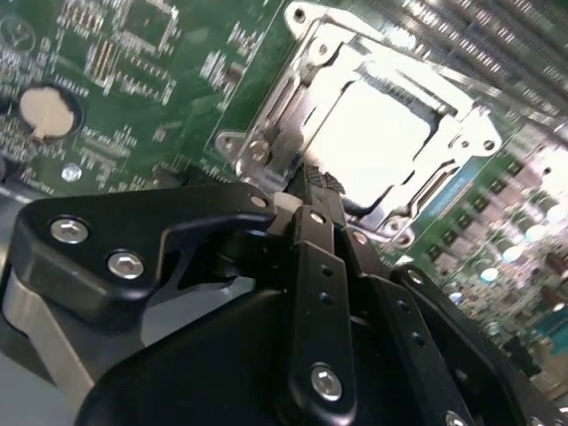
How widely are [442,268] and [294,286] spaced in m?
0.137

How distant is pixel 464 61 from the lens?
146 mm

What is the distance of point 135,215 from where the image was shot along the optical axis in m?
0.083

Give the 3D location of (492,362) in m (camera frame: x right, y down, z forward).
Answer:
(0.049, 0.035, 0.092)

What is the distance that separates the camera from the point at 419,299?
0.109 metres

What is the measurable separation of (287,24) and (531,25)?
8.7cm

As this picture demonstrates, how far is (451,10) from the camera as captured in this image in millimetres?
136

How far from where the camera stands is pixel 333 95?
0.481 ft

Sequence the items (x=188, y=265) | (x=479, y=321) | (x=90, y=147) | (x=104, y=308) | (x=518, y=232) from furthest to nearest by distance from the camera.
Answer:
(x=479, y=321) > (x=518, y=232) > (x=90, y=147) > (x=188, y=265) > (x=104, y=308)

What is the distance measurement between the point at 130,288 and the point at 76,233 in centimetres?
1.5

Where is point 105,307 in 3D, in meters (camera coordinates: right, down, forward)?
(-0.030, 0.016, 0.066)

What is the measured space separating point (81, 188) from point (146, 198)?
0.103 meters

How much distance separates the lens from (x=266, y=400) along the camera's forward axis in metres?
0.063

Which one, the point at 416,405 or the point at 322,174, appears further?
the point at 322,174

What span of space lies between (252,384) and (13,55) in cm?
15.3

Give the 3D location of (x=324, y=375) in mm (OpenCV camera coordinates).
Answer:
(7, 27, 64)

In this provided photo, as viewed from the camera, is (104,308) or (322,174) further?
(322,174)

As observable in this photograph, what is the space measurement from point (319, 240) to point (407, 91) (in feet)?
0.252

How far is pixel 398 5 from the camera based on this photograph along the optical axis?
0.136m

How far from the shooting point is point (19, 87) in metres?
0.152

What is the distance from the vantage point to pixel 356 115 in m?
0.150

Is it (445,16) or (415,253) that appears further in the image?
(415,253)

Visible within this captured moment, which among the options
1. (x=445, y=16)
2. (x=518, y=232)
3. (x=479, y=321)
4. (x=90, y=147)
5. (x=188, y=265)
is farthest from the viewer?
(x=479, y=321)
